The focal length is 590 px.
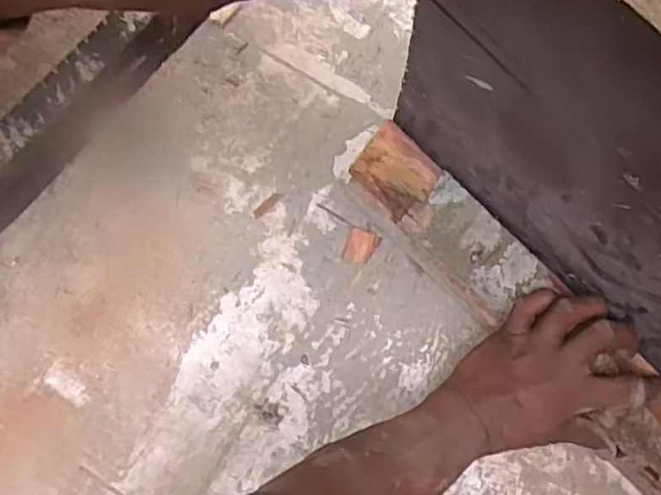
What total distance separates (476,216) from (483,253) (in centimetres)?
3.0

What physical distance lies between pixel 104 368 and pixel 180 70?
28.2cm

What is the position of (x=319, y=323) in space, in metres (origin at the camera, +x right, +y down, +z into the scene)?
(-0.010, 0.067, 0.520)

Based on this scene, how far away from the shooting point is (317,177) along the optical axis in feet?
1.804

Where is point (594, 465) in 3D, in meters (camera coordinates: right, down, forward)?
(0.220, 0.182, 0.481)

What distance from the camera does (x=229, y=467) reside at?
49.8 cm

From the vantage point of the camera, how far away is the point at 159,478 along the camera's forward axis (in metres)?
0.500

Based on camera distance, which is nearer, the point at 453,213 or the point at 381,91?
the point at 453,213

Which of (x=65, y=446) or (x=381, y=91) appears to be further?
(x=381, y=91)

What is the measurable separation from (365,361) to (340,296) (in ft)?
0.200

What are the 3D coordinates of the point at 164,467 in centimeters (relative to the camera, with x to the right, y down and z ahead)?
(-13.8, 18.5, 50.1)

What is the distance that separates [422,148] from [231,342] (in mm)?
233

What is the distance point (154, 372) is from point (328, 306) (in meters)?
0.159

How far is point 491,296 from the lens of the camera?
46.6cm

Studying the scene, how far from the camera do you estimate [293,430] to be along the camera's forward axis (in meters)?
0.502

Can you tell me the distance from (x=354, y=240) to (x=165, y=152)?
0.635 feet

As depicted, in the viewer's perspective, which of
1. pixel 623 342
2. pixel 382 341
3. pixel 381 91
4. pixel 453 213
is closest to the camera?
pixel 623 342

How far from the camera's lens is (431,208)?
0.473 metres

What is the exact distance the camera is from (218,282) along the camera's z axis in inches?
20.94

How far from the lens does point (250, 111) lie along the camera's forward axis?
565mm

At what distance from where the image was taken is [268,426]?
50.2 cm

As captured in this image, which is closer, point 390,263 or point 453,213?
point 453,213

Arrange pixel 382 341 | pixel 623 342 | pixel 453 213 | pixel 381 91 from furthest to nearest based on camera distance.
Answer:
pixel 381 91 → pixel 382 341 → pixel 453 213 → pixel 623 342
